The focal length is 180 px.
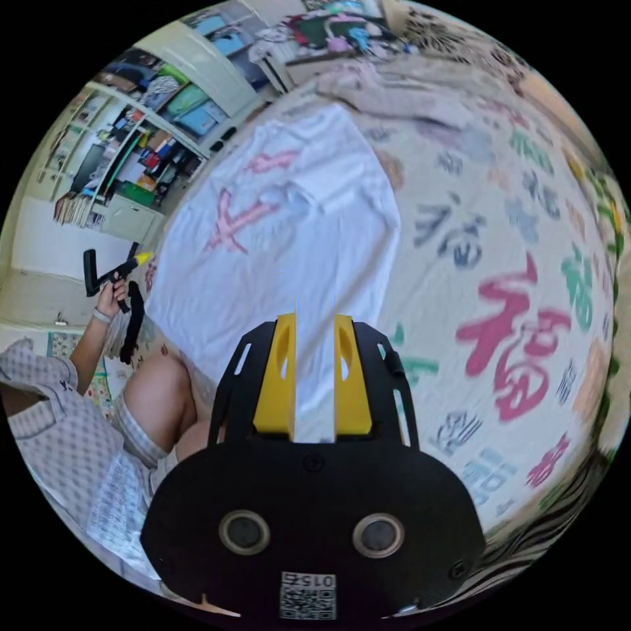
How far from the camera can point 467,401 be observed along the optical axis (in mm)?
165

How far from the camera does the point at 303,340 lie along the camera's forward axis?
24.6 cm

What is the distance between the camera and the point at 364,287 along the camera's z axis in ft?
0.73

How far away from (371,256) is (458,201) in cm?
16.5

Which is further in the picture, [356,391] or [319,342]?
[319,342]

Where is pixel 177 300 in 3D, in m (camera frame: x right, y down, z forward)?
(-0.331, -0.047, 0.363)

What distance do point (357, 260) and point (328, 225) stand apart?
0.07 metres

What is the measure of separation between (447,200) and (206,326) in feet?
1.49

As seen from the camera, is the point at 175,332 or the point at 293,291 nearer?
the point at 293,291

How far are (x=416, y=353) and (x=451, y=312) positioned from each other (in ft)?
0.21

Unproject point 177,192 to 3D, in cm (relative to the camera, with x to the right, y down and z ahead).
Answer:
(-143.5, -130.2, 129.9)

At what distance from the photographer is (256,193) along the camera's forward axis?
306 millimetres

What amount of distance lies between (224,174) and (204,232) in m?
0.19

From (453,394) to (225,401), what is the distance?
0.23 m

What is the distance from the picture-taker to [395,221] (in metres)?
0.22

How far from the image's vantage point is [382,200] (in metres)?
0.22

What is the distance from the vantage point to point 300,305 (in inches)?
9.90

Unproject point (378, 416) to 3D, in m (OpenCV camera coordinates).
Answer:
(0.023, 0.036, 0.061)

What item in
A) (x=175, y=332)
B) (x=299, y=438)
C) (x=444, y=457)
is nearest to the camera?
(x=444, y=457)

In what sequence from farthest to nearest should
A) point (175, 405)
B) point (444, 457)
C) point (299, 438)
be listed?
point (175, 405), point (299, 438), point (444, 457)

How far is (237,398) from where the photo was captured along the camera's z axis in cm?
6.6

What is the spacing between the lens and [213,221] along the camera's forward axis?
0.34m
